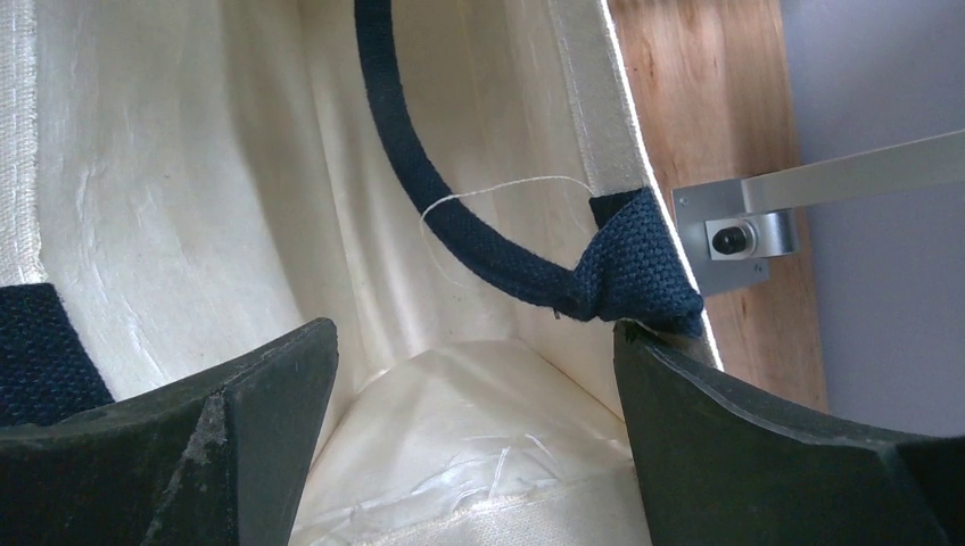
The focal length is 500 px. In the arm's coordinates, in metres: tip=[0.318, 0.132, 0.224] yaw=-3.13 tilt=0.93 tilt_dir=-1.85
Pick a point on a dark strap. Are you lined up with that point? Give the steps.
Dark strap: pixel (625, 283)
Spot straight below the gripper: (378, 299)
Error right in the picture ≈ 0.023 m
Error up in the picture ≈ 0.015 m
Picture right, in the arm's axes = (cos(yaw), sin(yaw)) = (cos(-3.13), sin(-3.13)) = (-1.000, -0.012)
Picture up, in the arm's axes = (-sin(yaw), cos(yaw)) = (0.012, -1.000)
Move = error right × picture right + error up × picture up = 0.023 × (-1.000, -0.012) + 0.015 × (0.012, -1.000) = (-0.023, -0.015) m
New position = tip + move = (0.318, 0.132) + (-0.023, -0.015) = (0.295, 0.117) m
Distance to move = √((-0.023)² + (-0.015)²) = 0.027 m
Lined up (within 0.02 m)? 0.027 ≥ 0.02, so no
